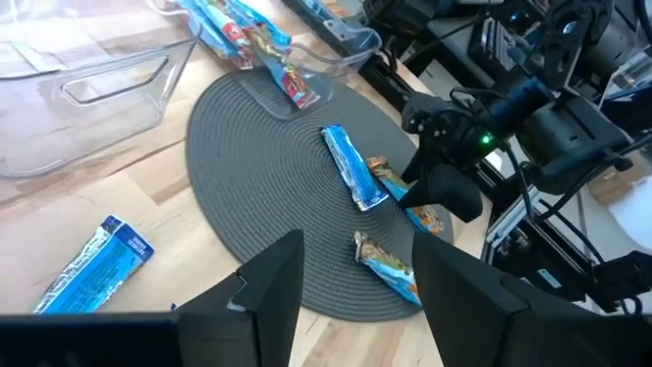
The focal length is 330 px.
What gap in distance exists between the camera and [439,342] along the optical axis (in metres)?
0.085

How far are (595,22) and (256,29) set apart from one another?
1.235ft

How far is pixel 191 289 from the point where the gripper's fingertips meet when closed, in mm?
211

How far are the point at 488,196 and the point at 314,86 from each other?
384mm

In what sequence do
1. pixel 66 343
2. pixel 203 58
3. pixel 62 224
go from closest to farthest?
1. pixel 66 343
2. pixel 62 224
3. pixel 203 58

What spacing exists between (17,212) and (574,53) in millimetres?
473

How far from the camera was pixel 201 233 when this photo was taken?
297mm

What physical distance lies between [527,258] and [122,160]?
675 mm

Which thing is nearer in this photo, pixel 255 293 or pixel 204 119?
pixel 255 293

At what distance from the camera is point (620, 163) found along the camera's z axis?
0.296 metres

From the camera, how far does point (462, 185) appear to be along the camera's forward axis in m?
0.375

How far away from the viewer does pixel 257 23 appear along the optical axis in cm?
44.9

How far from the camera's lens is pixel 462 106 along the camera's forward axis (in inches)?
15.06

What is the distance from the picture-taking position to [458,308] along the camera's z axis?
75 mm

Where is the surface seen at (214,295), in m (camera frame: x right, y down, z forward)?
(-0.022, 0.021, 0.064)

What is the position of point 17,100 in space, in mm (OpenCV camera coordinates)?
(-254, -70, 266)

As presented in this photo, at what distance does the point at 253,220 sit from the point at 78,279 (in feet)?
0.503

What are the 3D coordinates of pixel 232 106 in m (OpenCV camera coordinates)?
(-0.118, -0.098, 0.404)

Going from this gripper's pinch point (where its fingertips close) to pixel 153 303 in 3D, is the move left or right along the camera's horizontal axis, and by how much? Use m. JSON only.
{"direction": "left", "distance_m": 0.142}

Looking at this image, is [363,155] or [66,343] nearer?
[66,343]

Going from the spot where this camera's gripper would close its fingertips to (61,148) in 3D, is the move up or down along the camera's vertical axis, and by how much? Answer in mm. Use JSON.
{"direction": "up", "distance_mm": 50}

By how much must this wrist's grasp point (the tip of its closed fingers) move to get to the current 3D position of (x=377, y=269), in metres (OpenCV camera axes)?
(0.045, 0.075, 0.266)

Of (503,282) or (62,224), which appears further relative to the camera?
(62,224)

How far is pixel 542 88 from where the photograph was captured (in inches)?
13.01

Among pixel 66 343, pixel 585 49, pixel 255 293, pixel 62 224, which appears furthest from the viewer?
pixel 585 49

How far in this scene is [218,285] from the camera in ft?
0.223

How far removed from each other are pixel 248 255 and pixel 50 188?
0.532ft
